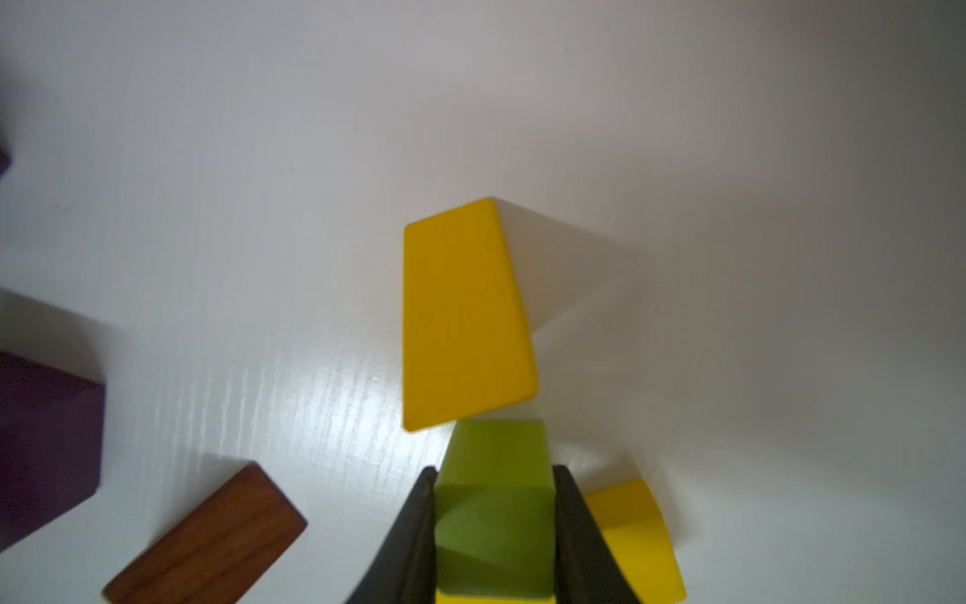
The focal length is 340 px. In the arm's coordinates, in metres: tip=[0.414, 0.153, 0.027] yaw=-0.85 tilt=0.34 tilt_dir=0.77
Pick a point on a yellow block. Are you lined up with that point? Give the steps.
Yellow block: pixel (464, 313)
Going straight down, the gripper lands at: (492, 488)
Offset right in the image ≈ -0.007 m
Offset up in the image ≈ 0.048 m
Image right, in the arm's axes = (cos(yaw), sin(yaw)) = (cos(-0.85), sin(-0.85)) = (0.660, -0.751)
Image up, in the arm's axes = (-sin(yaw), cos(yaw)) = (0.751, 0.660)
Move = offset right * image right + offset up * image up = -0.007 * (0.660, -0.751) + 0.048 * (0.751, 0.660) = (0.031, 0.037) m
Goal = tip + move = (0.414, 0.153) + (0.031, 0.037) = (0.445, 0.190) m
Distance to move = sqrt(0.031^2 + 0.037^2) = 0.048 m
Lined up (within 0.02 m)? 0.048 >= 0.02, so no
